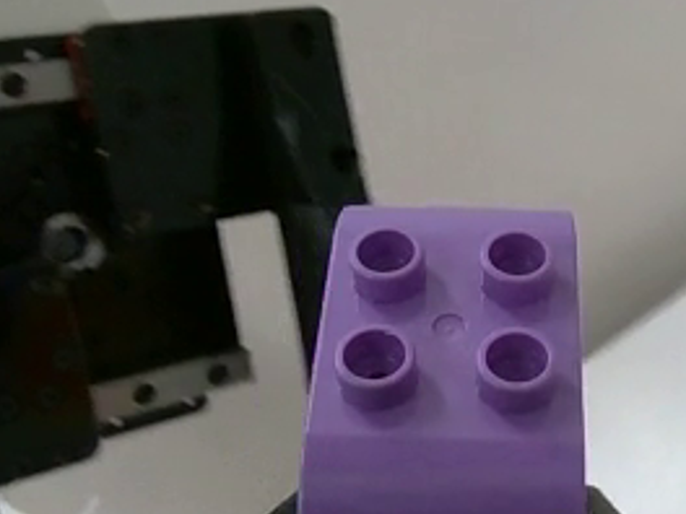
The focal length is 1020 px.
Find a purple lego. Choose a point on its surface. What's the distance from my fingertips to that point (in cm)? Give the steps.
Where the fingertips would meet: at (450, 508), depth ≈ 14.9 cm
Purple lego: at (443, 473), depth ≈ 11.2 cm
Ahead = object depth - fingertip depth = 11.2 - 14.9 = -3.7 cm
Right of the fingertips ≈ 0.1 cm
Down from the fingertips ≈ -0.8 cm
Straight-line distance = √(ahead² + right² + down²) = √((-3.7)² + 0.1² + (-0.8)²) = 3.8 cm
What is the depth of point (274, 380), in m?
0.82
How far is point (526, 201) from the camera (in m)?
0.82
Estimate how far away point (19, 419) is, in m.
0.24
